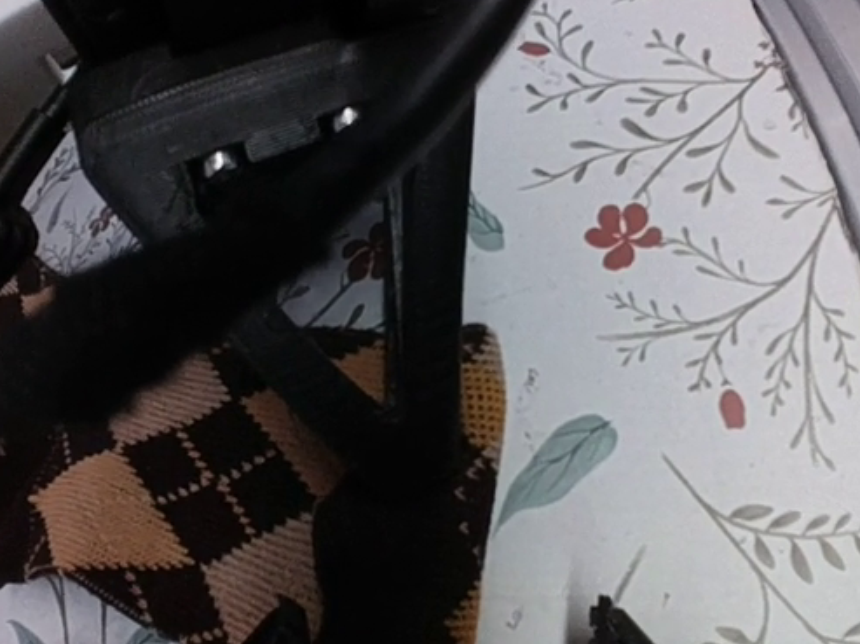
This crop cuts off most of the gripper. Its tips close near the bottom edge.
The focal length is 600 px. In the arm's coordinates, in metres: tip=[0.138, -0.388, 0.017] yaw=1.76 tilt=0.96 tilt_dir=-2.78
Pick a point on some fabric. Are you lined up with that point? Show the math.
Fabric: at (173, 508)
Spot straight below the gripper: (446, 636)
Gap right in the picture ~ -0.066 m
Gap up in the picture ~ 0.025 m
Picture right, in the arm's axes = (cos(yaw), sin(yaw)) = (cos(1.76), sin(1.76)) = (-0.188, 0.982)
Picture up, in the arm's axes = (-sin(yaw), cos(yaw)) = (-0.982, -0.188)
Move = gap right * picture right + gap up * picture up = -0.066 * (-0.188, 0.982) + 0.025 * (-0.982, -0.188) = (-0.012, -0.070) m
New position = tip + move = (0.138, -0.388) + (-0.012, -0.070) = (0.126, -0.458) m
Length of the move = sqrt((-0.012)**2 + (-0.070)**2) = 0.071 m
Lined up (within 0.02 m)? 0.071 >= 0.02, so no
